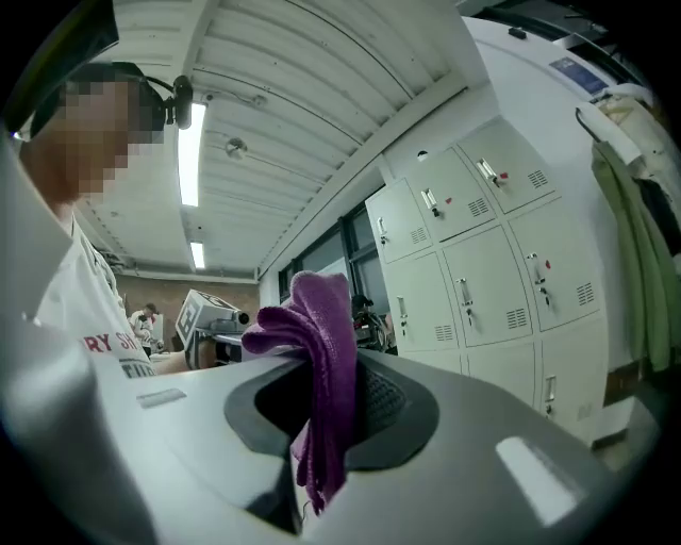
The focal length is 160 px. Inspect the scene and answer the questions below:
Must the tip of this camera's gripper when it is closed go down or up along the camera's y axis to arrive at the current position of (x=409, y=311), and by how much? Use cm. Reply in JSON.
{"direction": "down", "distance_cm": 14.9}

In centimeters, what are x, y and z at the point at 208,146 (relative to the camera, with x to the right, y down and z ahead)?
(-135.4, -129.1, 115.3)

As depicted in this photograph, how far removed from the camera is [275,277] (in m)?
4.155

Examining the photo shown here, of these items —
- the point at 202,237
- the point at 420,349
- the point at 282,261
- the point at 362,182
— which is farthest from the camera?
the point at 282,261

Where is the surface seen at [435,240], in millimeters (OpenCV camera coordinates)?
(447, -135, 661)

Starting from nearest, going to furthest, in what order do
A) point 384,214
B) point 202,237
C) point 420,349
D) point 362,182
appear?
point 420,349
point 384,214
point 362,182
point 202,237

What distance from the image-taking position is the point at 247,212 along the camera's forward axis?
2292 mm

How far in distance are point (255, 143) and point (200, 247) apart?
2080 millimetres

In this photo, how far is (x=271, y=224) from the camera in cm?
273.0

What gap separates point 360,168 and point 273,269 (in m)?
3.363

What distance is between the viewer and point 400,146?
1330 mm

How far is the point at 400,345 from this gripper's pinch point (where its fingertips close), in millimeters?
779

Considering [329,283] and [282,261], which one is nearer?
[329,283]

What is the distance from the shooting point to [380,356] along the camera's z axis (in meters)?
0.091

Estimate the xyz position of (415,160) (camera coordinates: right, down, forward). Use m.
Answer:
(0.708, -0.995, 1.213)

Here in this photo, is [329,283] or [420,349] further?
[420,349]

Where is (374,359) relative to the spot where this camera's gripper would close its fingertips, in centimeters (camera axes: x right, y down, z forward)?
(2.8, 0.0, -2.0)

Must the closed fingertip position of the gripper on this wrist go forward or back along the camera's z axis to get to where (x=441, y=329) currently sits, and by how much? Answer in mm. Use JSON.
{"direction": "forward", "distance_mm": 497}

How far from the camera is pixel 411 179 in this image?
761 millimetres

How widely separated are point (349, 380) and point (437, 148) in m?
1.687

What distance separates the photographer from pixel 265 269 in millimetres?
4114

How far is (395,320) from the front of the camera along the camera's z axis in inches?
30.52

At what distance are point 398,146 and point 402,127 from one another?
0.202 metres

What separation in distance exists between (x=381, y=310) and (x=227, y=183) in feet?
8.213

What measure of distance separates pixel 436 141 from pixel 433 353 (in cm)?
161.8

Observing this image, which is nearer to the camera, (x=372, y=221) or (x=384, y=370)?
(x=384, y=370)

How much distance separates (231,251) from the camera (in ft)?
10.763
